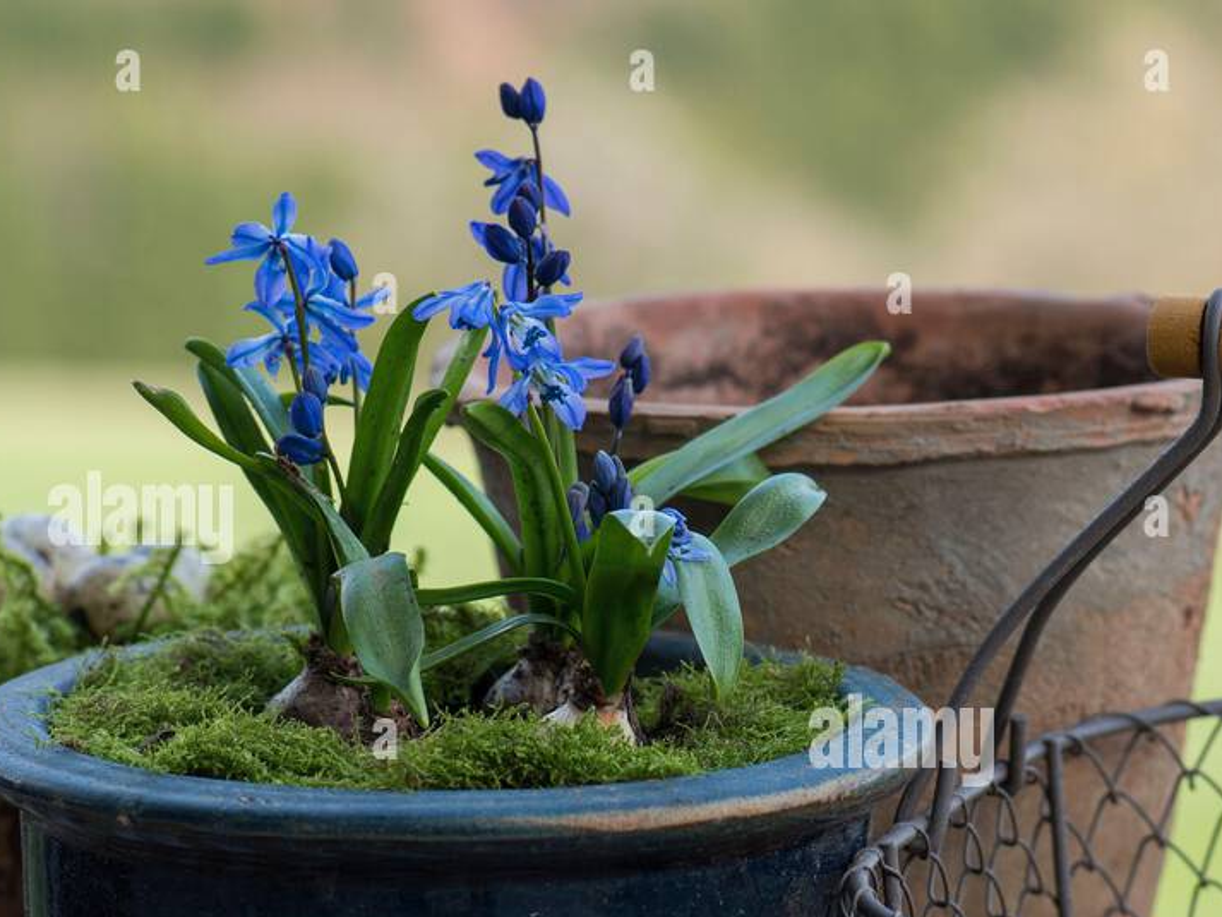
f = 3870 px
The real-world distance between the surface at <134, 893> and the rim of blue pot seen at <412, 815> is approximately 7.7 cm.
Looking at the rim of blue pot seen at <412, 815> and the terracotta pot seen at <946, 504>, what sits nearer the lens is the rim of blue pot.
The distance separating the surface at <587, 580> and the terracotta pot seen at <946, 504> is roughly 14.1 cm.
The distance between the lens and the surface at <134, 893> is 84.2 cm.
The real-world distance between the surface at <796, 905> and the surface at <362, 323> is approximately 16.5 cm.
